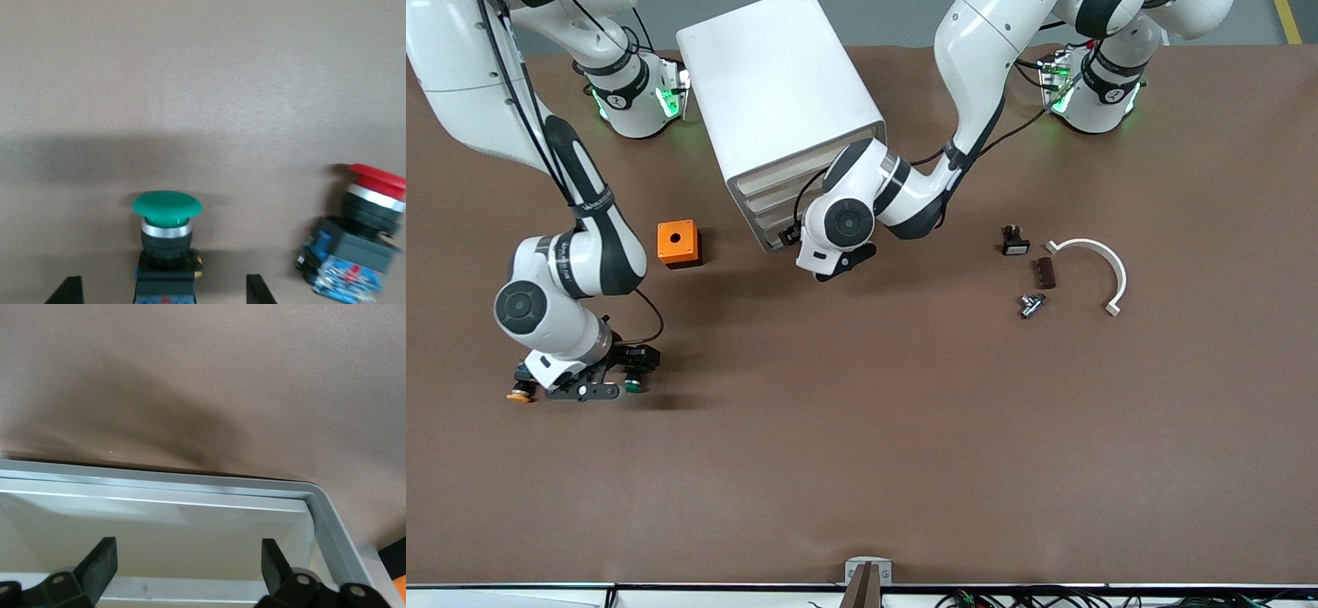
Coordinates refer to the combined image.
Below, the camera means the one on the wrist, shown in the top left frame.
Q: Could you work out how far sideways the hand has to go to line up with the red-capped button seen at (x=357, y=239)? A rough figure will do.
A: 11 centimetres right
